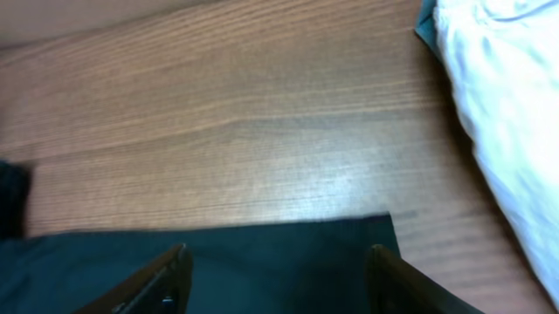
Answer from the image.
**Question:** Range to the spot at (x=422, y=181)?
**Answer:** 23 centimetres.

**Question:** Tell me the distance from the viewpoint to the spot at (x=43, y=294).
**Answer:** 28 centimetres.

**Question:** Work out how far the spot at (x=482, y=100) is from the camera's viewpoint.
**Answer:** 17 centimetres.

**Question:** Camera distance of the spot at (x=316, y=178)?
**Answer:** 25 centimetres.

**Question:** From where this photo was taken, how far away is the spot at (x=51, y=18)?
**Answer:** 33 centimetres.

**Question:** Is the spot at (x=124, y=229) less than 10 centimetres away from where the picture was taken?
**Answer:** No.

**Question:** If I'm looking through this camera, how far away is the spot at (x=77, y=256)?
**Answer:** 28 centimetres.

**Question:** Please compute the straight-line distance between the spot at (x=51, y=18) and the spot at (x=77, y=256).
**Answer:** 28 centimetres.

